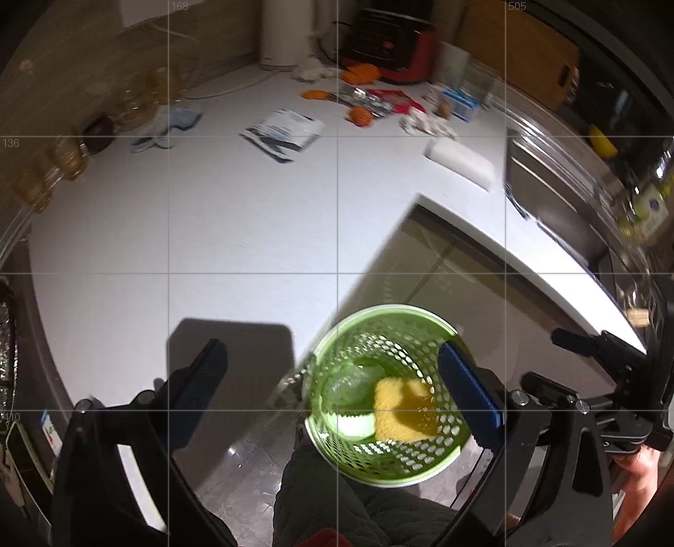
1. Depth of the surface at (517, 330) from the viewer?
338 millimetres
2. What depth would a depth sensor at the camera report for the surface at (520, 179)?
348 millimetres
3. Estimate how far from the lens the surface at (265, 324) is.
189 millimetres
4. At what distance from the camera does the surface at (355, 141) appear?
320 millimetres
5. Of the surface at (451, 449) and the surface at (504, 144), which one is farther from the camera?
The surface at (504, 144)
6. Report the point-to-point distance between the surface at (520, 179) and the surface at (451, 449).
454 millimetres
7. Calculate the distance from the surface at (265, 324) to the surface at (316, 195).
143 millimetres
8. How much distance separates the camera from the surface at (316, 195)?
259 millimetres
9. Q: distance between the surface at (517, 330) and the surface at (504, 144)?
369 millimetres
